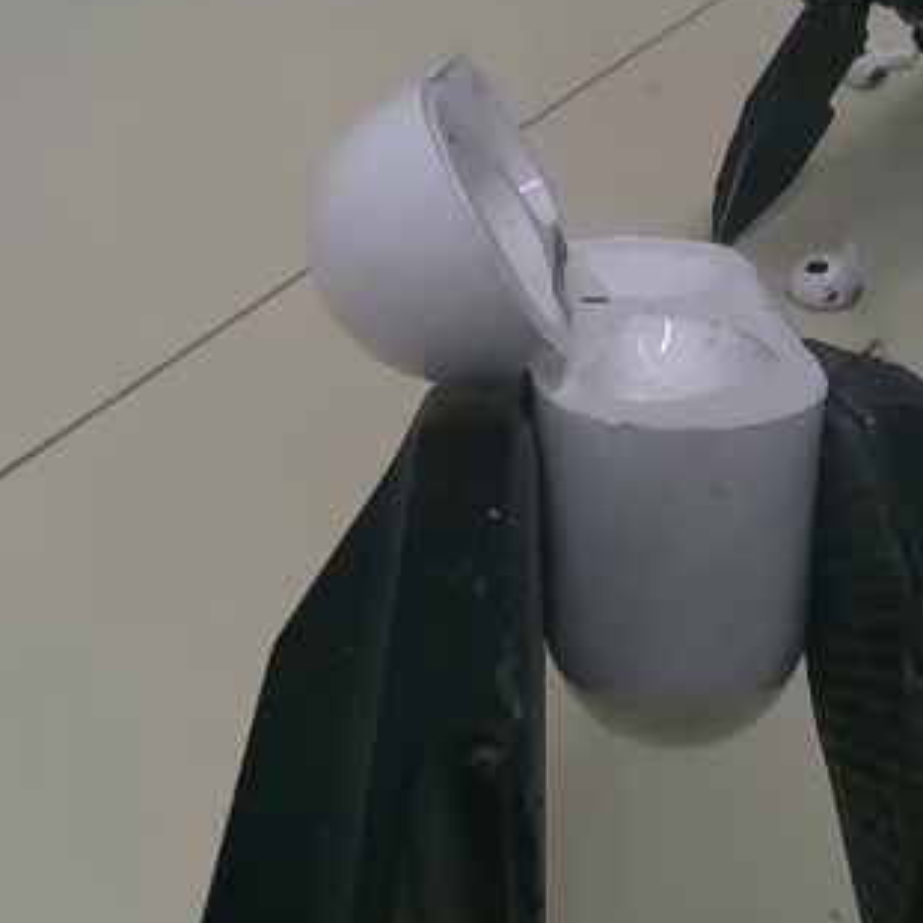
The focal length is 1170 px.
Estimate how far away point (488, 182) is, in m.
0.086
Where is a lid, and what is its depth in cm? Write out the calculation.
Pixel: (437, 253)
Opposite edges: (360, 121), (524, 368)
Span in pixels = √((524 - 360)² + (368 - 121)²) = 296 px
Actual span ≈ 2.1 cm
Depth = focal length · actual span / span in pixels = 1170 · 2.1 / 296 = 8.3 cm
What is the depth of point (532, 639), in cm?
6.6
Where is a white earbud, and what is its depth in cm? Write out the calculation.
Pixel: (826, 277)
Opposite edges: (787, 287), (863, 272)
Span in pixels = √((863 - 787)² + (287 - 272)²) = 77 px
Actual span ≈ 1.9 cm
Depth = focal length · actual span / span in pixels = 1170 · 1.9 / 77 = 28.9 cm
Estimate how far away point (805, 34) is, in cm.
29.6
